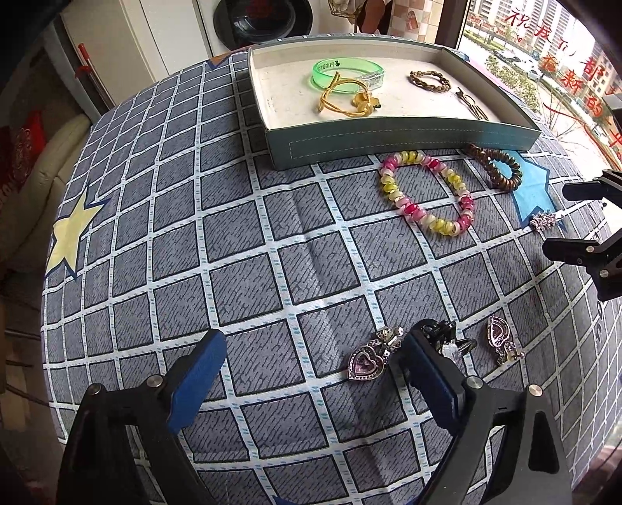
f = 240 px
The camera sees the teal tray located at (388, 137) at a depth of 144 mm.
The black clip located at (447, 341) and the grey checked cloth located at (233, 252) are 126 mm apart.
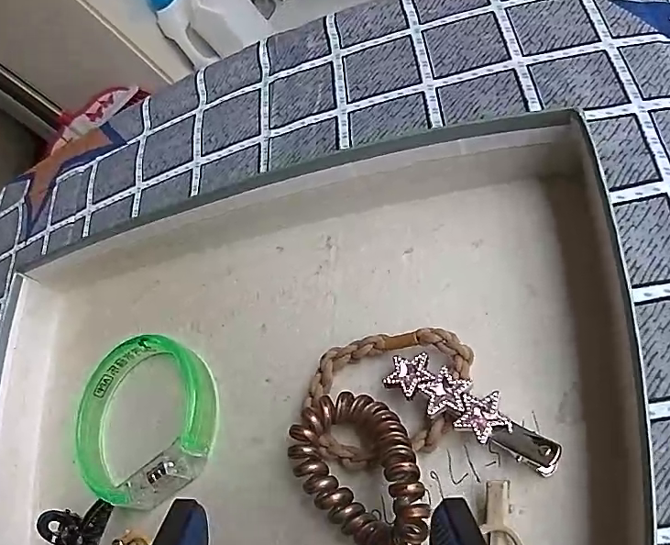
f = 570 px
The camera sees the star clip located at (461, 401) at a depth of 167 mm.
Pixel (594, 316) and the star clip located at (461, 401) are 53 mm apart.
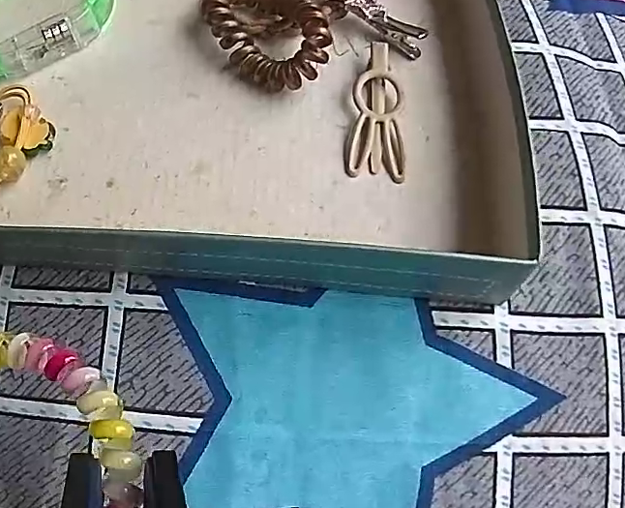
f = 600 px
The camera sees the beige clip located at (374, 128) at a depth of 210 mm.
The blue star located at (326, 418) and the beige clip located at (374, 128) are 101 mm apart.
